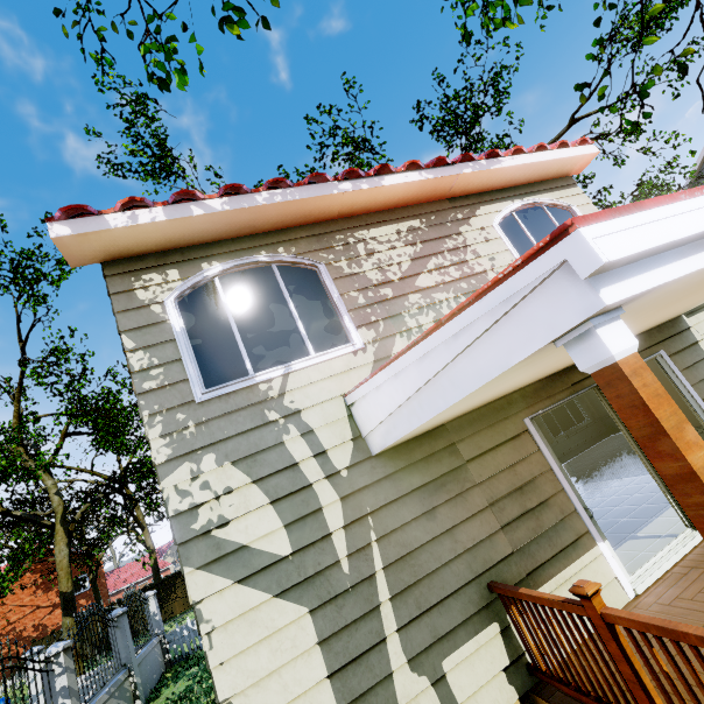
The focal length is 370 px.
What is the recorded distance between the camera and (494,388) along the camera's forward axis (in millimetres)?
2744

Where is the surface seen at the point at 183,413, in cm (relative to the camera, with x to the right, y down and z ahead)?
(-172, 63, 381)

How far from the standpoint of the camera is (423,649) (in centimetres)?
341

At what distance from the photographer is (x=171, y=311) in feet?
13.9

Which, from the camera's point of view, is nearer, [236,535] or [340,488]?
[236,535]

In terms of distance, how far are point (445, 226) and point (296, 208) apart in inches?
94.0

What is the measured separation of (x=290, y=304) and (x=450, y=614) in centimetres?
372

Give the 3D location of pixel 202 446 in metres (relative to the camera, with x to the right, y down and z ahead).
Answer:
(-1.50, 0.95, 3.72)

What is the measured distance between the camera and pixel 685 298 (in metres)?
2.95

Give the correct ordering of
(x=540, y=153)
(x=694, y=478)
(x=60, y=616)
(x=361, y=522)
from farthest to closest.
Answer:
(x=60, y=616), (x=540, y=153), (x=361, y=522), (x=694, y=478)

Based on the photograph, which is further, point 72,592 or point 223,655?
point 72,592

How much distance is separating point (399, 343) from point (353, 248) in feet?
5.02

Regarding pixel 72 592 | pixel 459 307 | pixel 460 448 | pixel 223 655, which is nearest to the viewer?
pixel 459 307

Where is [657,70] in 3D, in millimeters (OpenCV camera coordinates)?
(3280, -3021, 4017)

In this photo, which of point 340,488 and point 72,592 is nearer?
point 340,488

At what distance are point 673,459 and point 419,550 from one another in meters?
2.94

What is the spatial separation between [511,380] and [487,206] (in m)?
4.55

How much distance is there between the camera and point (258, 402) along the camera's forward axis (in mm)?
4026

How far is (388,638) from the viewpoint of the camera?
133 inches

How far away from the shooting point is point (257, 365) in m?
4.25

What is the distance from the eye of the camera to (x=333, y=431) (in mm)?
4069

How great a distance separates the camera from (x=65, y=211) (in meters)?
4.02

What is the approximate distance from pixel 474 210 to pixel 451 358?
4796 mm
